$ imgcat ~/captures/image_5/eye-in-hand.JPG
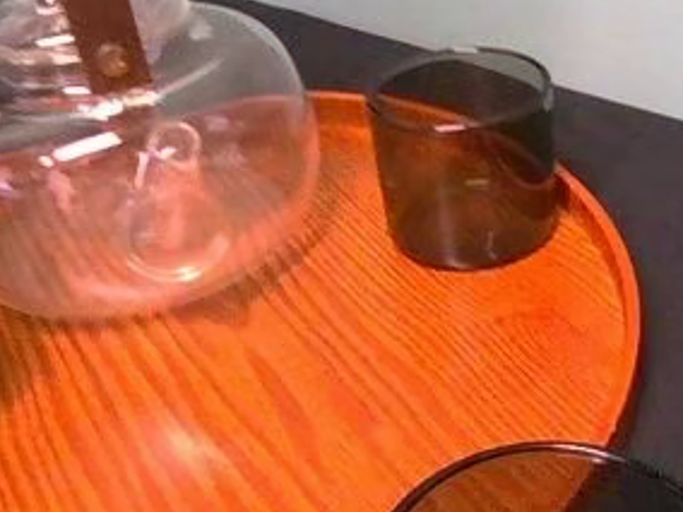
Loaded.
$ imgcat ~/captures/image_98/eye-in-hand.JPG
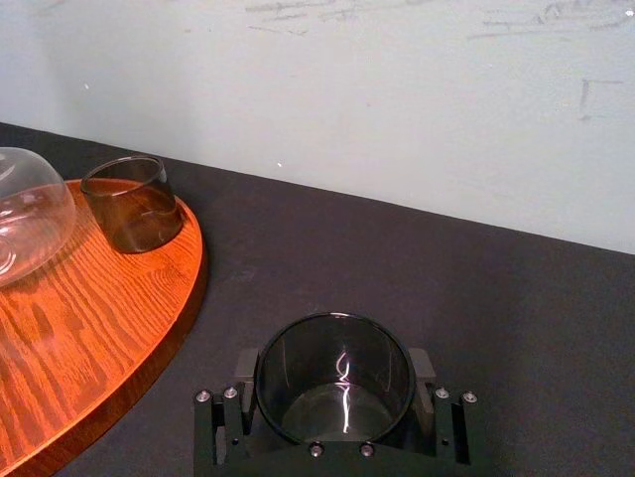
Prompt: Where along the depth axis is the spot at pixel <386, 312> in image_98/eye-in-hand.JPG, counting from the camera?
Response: 0.263 meters

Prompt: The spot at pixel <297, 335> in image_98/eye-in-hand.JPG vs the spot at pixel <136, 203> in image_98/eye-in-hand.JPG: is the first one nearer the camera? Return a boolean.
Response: True

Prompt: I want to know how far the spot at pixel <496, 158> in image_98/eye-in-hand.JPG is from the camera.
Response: 0.308 meters

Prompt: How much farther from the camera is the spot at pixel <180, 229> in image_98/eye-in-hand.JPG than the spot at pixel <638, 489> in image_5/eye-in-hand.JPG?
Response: 0.173 meters

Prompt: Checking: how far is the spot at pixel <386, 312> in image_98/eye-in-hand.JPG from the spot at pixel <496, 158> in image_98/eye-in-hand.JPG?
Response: 0.155 meters

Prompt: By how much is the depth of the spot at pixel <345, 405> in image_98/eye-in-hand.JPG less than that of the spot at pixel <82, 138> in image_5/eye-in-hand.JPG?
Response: 0.130 meters

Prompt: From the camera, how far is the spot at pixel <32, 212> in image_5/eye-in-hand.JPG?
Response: 0.328 meters

